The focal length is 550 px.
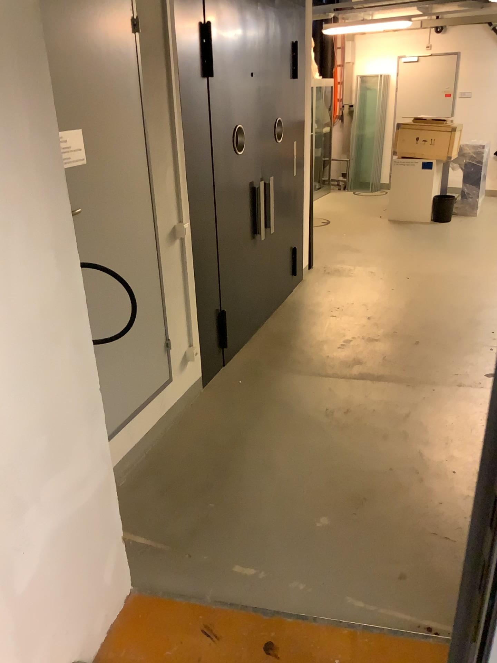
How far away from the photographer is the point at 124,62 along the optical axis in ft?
8.13

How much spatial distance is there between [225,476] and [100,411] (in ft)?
4.16

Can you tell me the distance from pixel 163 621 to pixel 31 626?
58 cm

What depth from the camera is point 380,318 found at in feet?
15.6

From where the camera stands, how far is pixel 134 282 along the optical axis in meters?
2.75

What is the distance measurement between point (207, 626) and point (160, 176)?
2113 millimetres

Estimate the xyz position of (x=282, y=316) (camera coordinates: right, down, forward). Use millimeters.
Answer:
(307, -73, 4867)

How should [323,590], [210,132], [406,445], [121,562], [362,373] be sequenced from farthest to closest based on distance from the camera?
[362,373] → [210,132] → [406,445] → [323,590] → [121,562]

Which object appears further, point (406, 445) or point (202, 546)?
point (406, 445)

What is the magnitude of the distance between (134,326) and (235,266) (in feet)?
4.75

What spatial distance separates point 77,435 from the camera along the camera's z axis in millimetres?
1609

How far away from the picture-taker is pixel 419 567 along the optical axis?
228cm

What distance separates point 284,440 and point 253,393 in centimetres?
58

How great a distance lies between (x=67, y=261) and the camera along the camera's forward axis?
1522mm

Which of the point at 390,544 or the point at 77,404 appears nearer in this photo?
the point at 77,404

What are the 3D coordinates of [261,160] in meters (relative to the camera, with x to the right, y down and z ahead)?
(0.11, -1.32, 4.43)

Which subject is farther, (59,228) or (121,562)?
(121,562)

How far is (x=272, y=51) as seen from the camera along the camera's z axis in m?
4.46

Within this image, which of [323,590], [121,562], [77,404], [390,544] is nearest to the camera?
[77,404]

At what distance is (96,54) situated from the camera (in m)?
2.26

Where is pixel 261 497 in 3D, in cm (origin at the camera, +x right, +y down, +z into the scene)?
(7, 85, 272)

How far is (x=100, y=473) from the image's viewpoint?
177 centimetres

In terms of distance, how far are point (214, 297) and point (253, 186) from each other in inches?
42.3
